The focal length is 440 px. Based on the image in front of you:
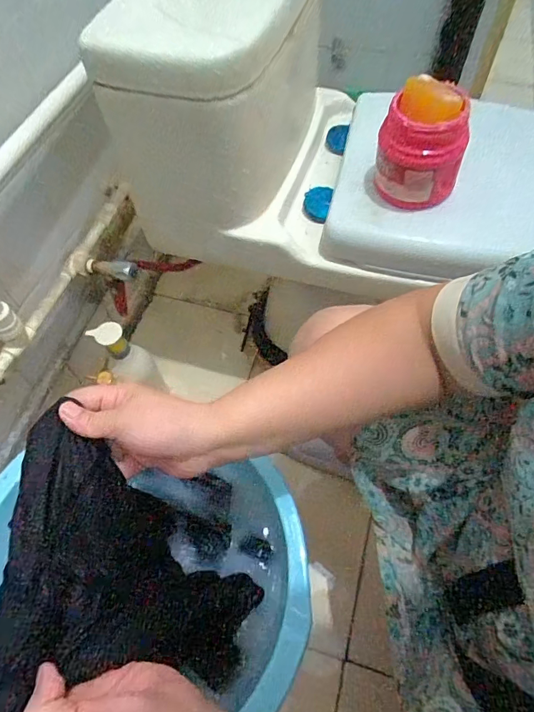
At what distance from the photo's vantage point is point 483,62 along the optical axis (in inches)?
40.26

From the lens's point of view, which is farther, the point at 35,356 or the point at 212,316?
the point at 212,316

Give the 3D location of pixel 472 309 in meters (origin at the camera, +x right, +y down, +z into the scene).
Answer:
(0.148, -0.034, 0.320)

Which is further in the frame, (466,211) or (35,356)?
(35,356)

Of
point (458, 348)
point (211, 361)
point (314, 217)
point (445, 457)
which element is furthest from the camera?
point (211, 361)

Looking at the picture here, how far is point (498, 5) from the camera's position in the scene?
2.916ft

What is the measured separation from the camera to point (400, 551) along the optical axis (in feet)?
1.647

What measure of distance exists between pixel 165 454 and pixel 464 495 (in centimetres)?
29.7

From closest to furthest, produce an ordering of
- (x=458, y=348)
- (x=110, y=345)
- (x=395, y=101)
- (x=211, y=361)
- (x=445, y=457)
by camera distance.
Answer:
(x=458, y=348) → (x=445, y=457) → (x=395, y=101) → (x=110, y=345) → (x=211, y=361)

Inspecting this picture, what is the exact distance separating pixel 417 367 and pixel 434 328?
34 mm

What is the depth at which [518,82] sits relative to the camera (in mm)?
1537

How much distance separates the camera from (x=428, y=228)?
0.552 metres

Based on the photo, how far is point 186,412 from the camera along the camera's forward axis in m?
0.324

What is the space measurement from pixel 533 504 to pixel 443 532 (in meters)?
0.182

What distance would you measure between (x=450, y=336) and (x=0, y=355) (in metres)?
0.609

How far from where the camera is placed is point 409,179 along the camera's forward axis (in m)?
0.519

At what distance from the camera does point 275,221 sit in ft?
1.966

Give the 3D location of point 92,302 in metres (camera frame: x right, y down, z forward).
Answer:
(-0.308, -0.094, 0.784)

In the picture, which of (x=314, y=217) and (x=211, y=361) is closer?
(x=314, y=217)

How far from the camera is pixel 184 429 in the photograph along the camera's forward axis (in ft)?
1.044

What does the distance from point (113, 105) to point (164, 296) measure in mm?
601

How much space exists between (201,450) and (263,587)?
0.251 m

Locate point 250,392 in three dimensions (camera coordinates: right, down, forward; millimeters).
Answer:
(-13, 28, 340)
